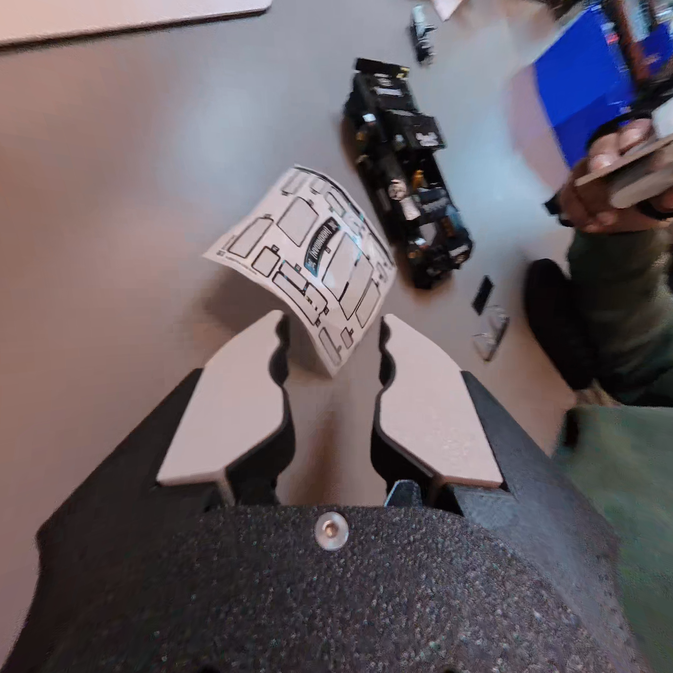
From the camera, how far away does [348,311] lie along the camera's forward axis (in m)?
0.17

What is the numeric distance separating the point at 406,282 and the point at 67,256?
205 mm

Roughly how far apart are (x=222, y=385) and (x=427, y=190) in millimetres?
220

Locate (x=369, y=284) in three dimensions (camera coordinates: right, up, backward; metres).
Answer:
(0.022, 0.033, -0.183)

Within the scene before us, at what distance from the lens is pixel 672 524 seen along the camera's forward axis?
23.3cm

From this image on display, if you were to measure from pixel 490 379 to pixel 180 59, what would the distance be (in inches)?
13.08

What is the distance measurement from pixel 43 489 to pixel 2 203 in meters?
0.11

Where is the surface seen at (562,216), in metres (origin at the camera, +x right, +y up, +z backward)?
(0.239, 0.127, -0.299)

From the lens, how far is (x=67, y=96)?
0.404 ft

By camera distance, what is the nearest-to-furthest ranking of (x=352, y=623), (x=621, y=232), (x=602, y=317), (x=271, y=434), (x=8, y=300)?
(x=352, y=623) → (x=271, y=434) → (x=8, y=300) → (x=621, y=232) → (x=602, y=317)

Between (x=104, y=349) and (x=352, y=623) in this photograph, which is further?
(x=104, y=349)

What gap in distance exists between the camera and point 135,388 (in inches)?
4.77

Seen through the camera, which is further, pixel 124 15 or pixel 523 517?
pixel 124 15

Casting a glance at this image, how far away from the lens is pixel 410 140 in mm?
197

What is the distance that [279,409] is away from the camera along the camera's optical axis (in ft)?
0.25

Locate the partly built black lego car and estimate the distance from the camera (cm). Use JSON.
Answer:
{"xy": [404, 175], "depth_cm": 20.9}

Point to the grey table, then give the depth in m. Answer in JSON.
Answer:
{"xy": [120, 153], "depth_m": 0.131}

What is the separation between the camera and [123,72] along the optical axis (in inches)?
5.41

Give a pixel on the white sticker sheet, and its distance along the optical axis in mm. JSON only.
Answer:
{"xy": [306, 255], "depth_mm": 148}

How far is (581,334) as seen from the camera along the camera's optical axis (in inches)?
14.80
